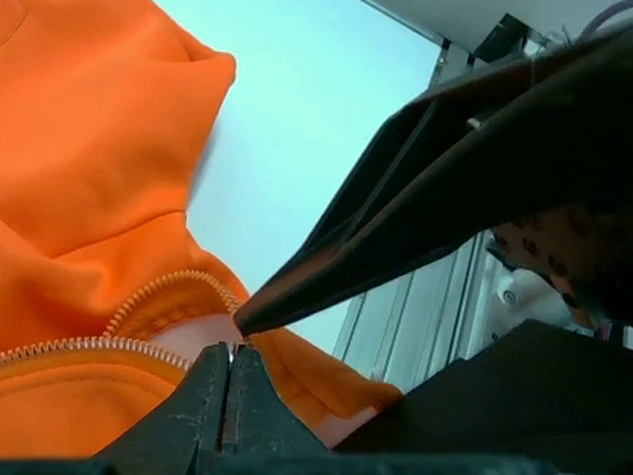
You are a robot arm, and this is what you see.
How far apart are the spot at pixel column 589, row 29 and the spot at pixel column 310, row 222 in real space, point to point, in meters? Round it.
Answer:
Best guess: 0.39 meters.
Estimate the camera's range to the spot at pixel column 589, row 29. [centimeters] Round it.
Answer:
Approximately 62 centimeters.
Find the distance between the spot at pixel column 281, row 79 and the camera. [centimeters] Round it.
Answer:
That's 48 centimeters.
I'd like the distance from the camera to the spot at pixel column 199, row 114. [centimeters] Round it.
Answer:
The depth is 33 centimeters.
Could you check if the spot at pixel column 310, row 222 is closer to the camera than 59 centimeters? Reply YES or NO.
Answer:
YES
